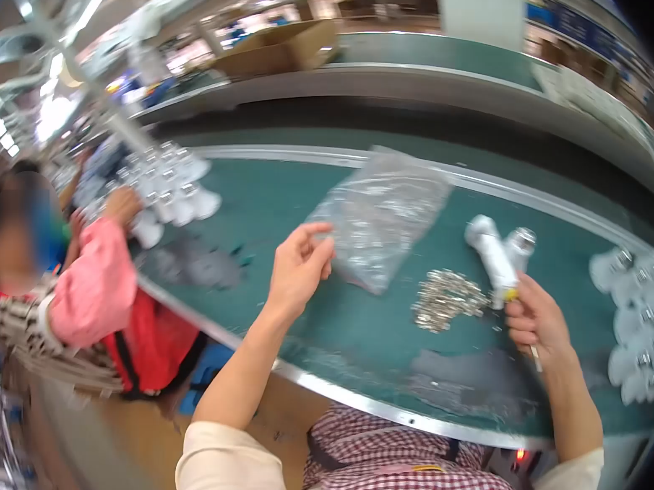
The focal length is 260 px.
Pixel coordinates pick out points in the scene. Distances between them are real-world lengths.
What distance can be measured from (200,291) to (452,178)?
487mm

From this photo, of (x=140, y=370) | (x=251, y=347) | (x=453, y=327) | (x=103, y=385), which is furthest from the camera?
(x=140, y=370)

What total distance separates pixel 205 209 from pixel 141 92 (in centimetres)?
162.1

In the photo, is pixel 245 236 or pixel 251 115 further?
pixel 251 115

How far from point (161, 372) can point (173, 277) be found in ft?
0.999

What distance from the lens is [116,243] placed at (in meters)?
0.329

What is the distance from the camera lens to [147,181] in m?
0.560

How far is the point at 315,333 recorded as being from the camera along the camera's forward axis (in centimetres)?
34.8

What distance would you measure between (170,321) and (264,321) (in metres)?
0.486

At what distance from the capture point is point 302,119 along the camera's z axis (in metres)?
1.068

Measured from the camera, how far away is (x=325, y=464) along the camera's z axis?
0.294m

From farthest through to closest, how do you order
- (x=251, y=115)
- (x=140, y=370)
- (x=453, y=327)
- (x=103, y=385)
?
(x=251, y=115), (x=140, y=370), (x=103, y=385), (x=453, y=327)

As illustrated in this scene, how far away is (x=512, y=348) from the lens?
0.868ft

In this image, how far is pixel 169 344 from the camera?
1.795 ft

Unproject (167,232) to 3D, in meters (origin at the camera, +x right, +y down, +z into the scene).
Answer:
(-0.385, -0.034, 0.539)

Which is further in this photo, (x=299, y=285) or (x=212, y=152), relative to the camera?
(x=212, y=152)

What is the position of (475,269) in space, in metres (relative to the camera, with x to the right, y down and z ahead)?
(0.214, 0.033, 0.324)

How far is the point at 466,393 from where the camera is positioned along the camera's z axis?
257mm

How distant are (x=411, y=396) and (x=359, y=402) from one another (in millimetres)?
69

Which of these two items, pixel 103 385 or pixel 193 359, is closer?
pixel 103 385

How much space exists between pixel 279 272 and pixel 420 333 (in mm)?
200

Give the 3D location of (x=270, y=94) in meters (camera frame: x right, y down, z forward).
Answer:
(-0.195, -0.546, 0.801)

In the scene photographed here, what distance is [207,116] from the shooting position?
1058 mm
